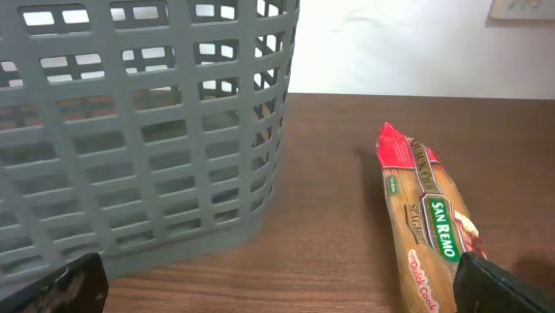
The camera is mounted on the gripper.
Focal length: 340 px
- Is distance camera to point (x=452, y=197) smaller than 500 millimeters? True or false?
= True
- Tell me the distance from the viewpoint to the red packet. Measure in mm. Leave out the unit.
= 282
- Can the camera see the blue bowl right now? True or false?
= False
